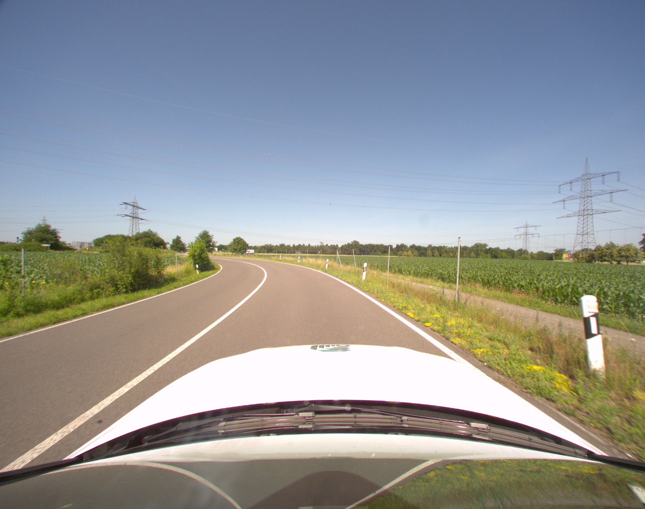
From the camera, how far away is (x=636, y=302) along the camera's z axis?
8335 mm

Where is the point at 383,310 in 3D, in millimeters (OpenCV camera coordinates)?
(1503, 1512, 6391)

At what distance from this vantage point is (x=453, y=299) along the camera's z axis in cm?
640

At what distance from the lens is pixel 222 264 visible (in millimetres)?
38148

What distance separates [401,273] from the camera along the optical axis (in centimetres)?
2376

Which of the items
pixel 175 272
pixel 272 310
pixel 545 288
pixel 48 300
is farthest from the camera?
pixel 175 272

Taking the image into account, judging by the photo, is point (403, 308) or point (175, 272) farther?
point (175, 272)

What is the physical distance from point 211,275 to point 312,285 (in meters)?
12.5

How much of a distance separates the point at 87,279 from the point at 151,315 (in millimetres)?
5677

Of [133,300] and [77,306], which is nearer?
[77,306]

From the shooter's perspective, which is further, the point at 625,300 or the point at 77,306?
the point at 625,300

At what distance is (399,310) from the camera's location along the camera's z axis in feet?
20.0

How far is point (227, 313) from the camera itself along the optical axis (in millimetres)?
6623

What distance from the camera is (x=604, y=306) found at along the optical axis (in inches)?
363

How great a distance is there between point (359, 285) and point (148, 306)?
7.94m

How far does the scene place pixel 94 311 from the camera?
753 cm

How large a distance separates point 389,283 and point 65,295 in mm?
12100

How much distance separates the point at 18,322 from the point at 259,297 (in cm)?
616

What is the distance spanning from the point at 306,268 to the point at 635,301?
20084 millimetres

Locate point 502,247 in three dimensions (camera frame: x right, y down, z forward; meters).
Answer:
(3.71, -0.12, 5.11)

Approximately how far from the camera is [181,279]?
53.8ft

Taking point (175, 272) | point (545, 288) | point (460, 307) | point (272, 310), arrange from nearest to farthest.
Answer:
point (460, 307) < point (272, 310) < point (545, 288) < point (175, 272)

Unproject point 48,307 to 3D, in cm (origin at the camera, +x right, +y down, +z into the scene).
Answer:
(-868, 167, 751)
